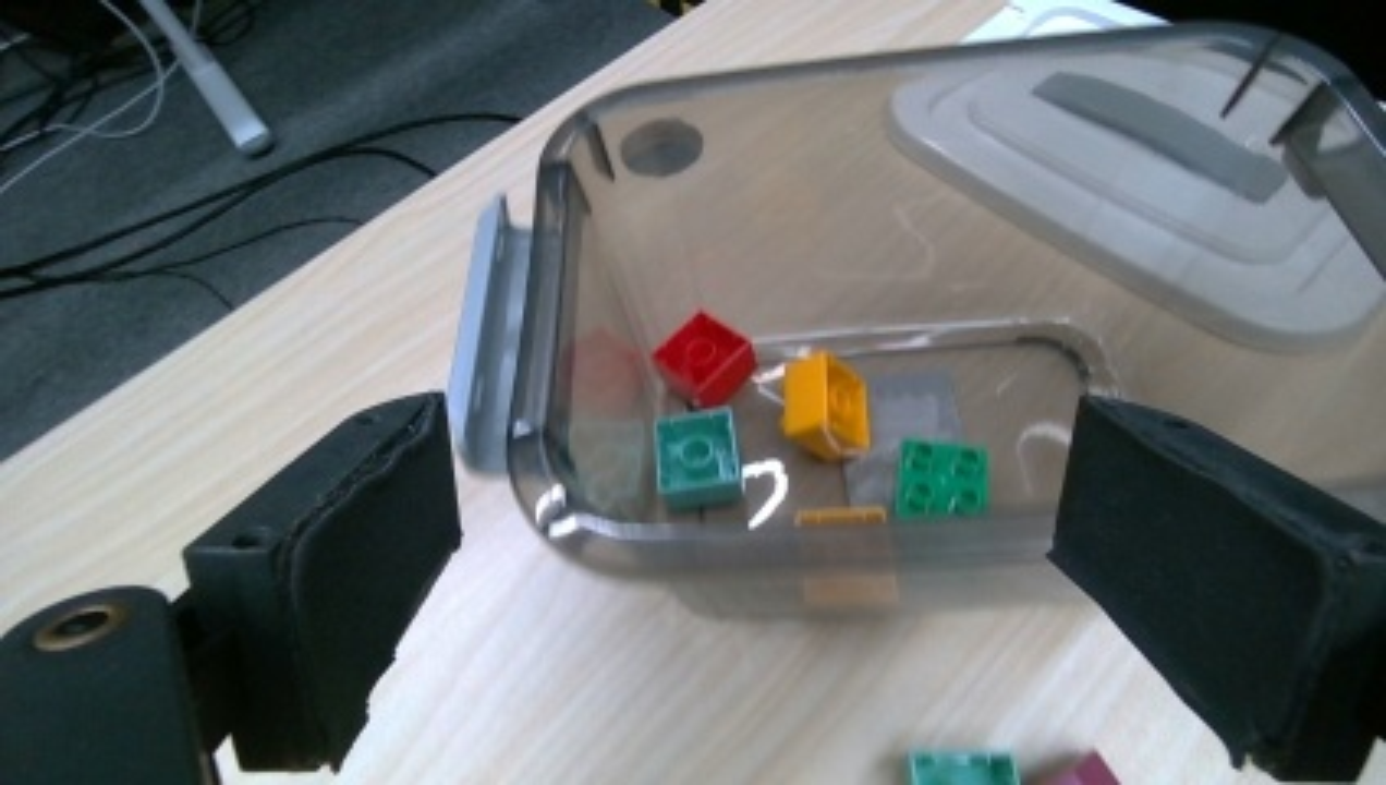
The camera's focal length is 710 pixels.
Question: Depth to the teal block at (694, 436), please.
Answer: 0.282 m

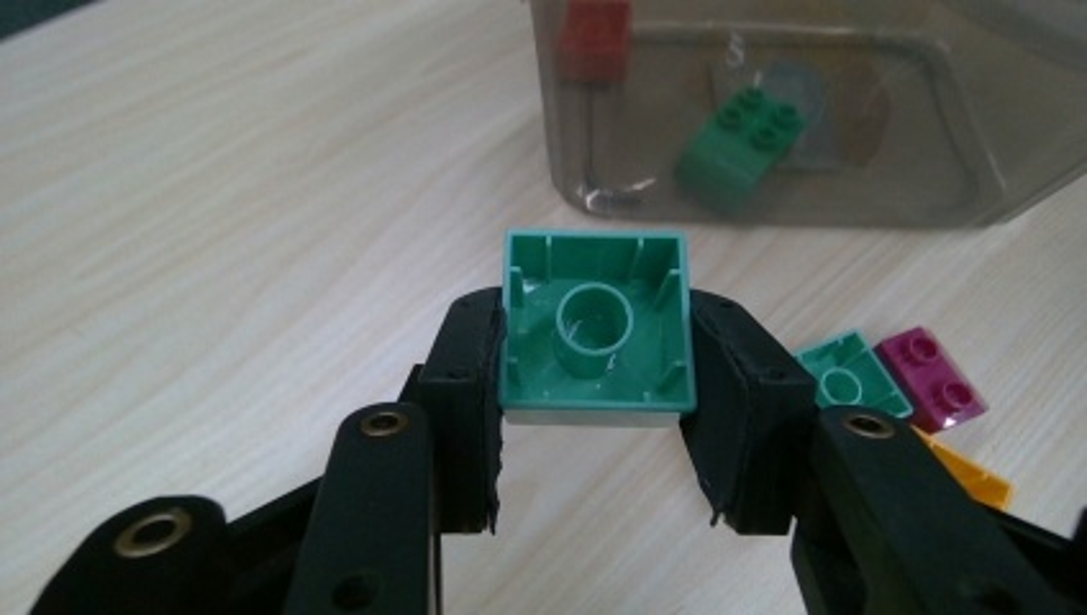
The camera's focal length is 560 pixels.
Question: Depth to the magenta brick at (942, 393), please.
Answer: 0.168 m

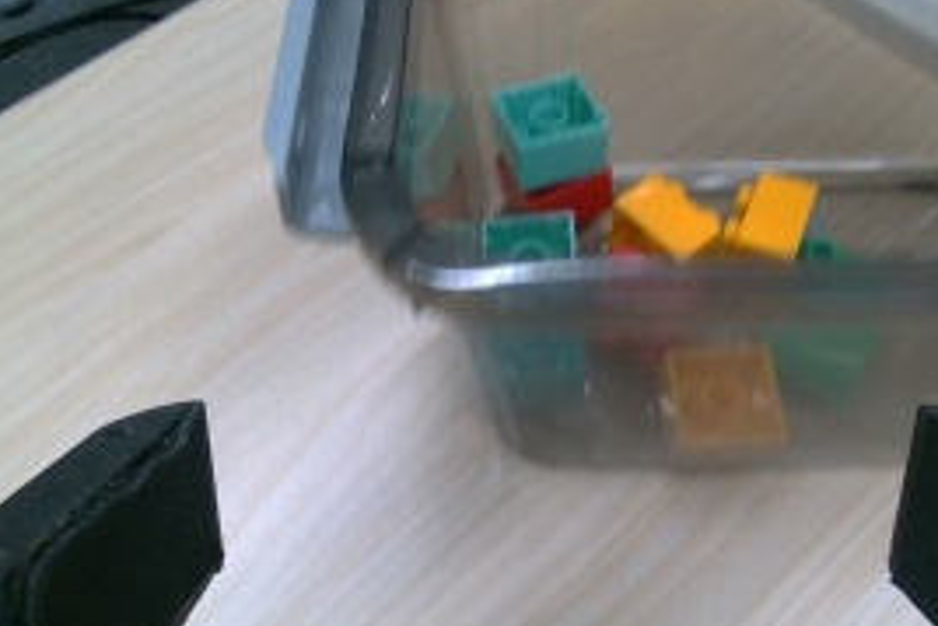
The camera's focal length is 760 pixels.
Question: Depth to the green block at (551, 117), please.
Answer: 0.258 m

